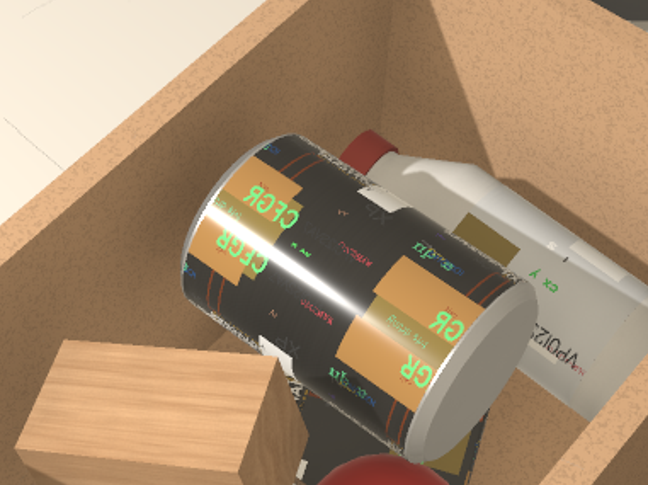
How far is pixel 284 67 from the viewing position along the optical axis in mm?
595

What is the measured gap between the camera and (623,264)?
2.148ft

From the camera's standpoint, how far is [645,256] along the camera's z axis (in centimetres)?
64.1

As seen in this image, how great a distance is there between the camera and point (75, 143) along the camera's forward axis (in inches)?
29.69

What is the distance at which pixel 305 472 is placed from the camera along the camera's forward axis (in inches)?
23.93

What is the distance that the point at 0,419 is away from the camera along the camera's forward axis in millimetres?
566

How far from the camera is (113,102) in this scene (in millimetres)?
770

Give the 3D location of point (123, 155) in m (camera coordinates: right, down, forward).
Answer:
(-0.068, -0.029, 0.535)

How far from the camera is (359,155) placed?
0.640 metres

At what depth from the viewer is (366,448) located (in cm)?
61.5
